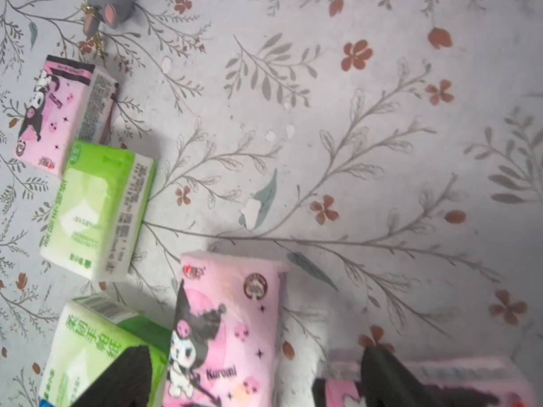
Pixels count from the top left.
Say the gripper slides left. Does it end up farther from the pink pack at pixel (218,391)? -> no
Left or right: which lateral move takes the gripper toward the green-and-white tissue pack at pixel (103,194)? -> left
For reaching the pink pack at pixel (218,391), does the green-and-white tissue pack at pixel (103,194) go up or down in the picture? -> down
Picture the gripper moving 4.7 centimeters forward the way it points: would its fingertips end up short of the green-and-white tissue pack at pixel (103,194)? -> yes
